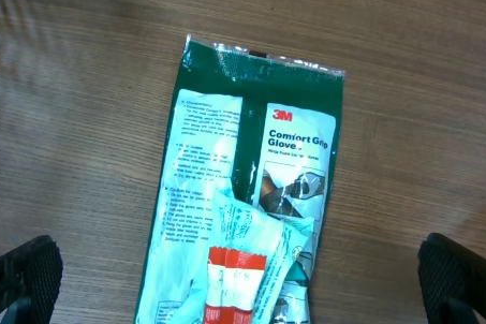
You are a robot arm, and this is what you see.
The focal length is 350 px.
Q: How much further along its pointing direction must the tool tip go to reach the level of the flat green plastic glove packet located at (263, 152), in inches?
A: Around 6.5 in
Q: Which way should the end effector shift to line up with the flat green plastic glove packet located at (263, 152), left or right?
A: Right
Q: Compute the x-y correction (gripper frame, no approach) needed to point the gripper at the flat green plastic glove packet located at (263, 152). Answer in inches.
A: Right by 0.5 in, then down by 2.4 in
